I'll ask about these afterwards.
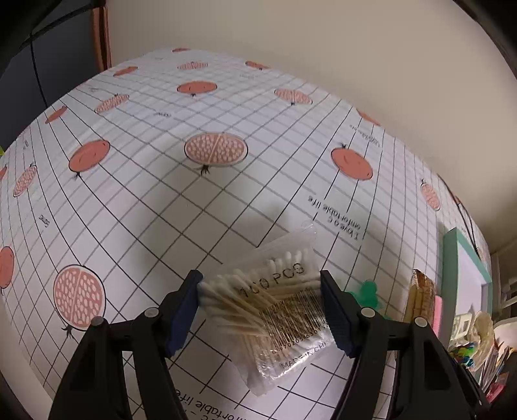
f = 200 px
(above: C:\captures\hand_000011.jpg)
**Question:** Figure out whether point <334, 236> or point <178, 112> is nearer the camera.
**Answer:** point <334, 236>

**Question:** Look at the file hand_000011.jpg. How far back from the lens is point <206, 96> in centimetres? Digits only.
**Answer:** 26.8

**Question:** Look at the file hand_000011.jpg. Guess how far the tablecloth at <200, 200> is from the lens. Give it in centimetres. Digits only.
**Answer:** 17.8

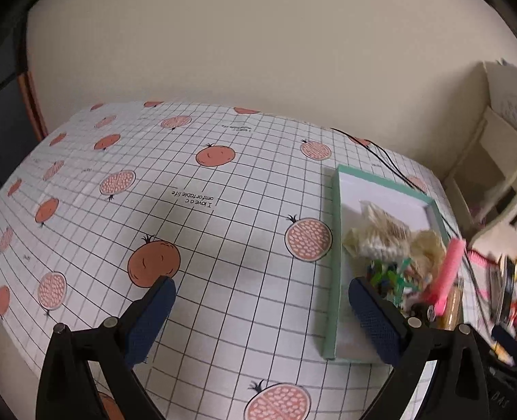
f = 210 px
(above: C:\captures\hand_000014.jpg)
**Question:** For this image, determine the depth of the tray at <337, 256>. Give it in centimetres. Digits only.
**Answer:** 23.4

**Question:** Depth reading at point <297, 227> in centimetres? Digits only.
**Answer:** 27.8

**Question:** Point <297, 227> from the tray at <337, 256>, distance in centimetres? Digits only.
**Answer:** 6.9

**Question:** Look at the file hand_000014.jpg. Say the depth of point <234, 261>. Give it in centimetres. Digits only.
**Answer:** 23.9

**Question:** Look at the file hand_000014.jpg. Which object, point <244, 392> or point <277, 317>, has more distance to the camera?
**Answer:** point <277, 317>

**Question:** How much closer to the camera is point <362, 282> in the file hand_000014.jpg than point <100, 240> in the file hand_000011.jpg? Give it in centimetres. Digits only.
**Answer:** 4.7

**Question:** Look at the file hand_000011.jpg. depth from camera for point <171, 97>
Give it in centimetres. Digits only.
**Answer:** 25.9

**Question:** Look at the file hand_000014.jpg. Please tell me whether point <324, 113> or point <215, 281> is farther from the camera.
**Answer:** point <324, 113>

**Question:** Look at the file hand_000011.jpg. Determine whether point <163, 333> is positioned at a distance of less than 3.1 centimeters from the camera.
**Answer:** No

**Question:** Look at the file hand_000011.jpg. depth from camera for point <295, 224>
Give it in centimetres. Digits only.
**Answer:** 18.3

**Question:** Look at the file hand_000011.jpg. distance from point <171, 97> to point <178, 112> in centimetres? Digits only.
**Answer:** 6.1

